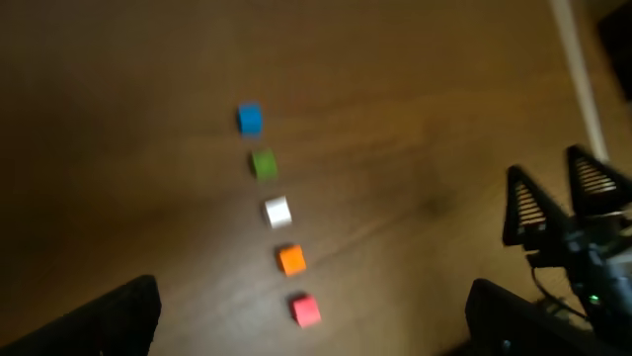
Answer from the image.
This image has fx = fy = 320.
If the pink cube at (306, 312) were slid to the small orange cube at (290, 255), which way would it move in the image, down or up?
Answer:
Up.
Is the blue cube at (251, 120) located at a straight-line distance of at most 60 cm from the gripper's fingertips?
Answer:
Yes.
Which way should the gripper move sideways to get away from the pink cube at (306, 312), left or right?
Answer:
Right.
